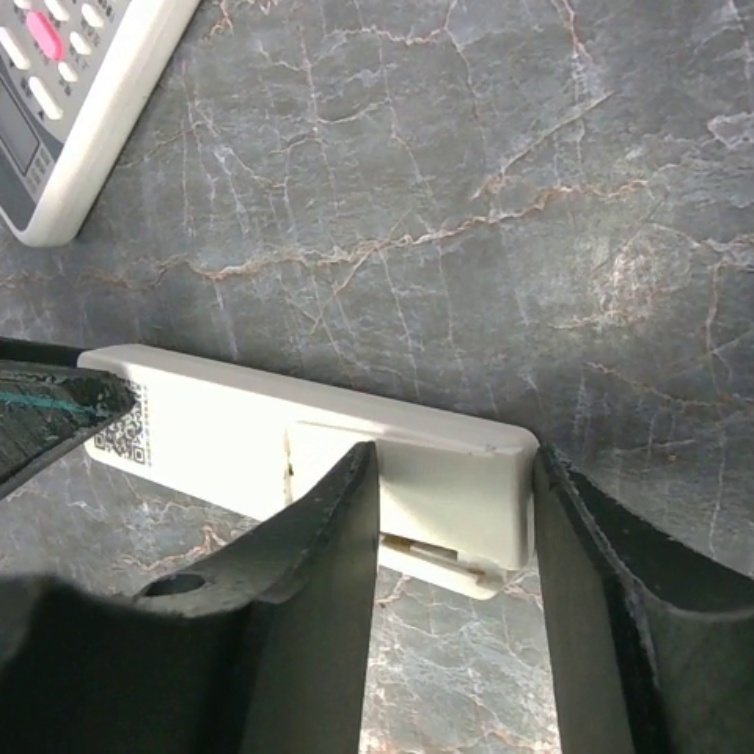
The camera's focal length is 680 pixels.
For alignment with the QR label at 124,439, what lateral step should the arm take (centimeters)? 10 to the left
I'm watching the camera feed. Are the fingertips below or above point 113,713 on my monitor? above
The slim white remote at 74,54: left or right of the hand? left
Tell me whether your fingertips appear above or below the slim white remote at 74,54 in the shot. below
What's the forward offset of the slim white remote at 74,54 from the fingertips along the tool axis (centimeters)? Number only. 10
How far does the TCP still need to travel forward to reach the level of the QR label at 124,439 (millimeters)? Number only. 33
